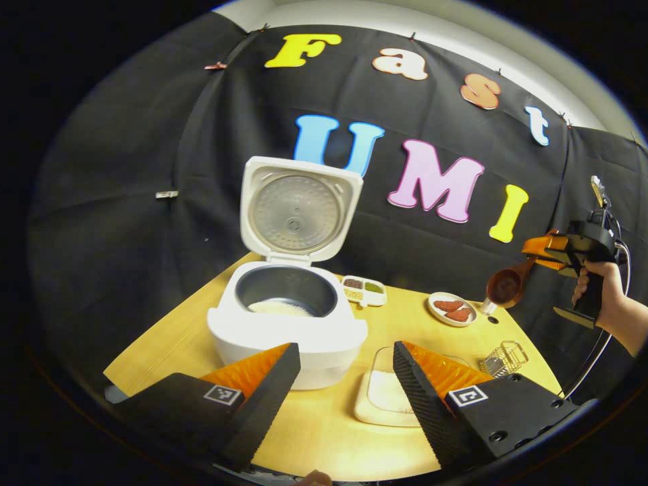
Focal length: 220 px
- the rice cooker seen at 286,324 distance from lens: 26.6 centimetres
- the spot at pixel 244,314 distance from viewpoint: 26.6 centimetres
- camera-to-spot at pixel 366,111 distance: 66.7 centimetres
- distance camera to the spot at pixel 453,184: 70.2 centimetres
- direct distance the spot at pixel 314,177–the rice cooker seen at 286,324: 30.9 centimetres
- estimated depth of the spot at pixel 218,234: 88.5 centimetres
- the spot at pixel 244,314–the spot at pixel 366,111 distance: 83.2 centimetres
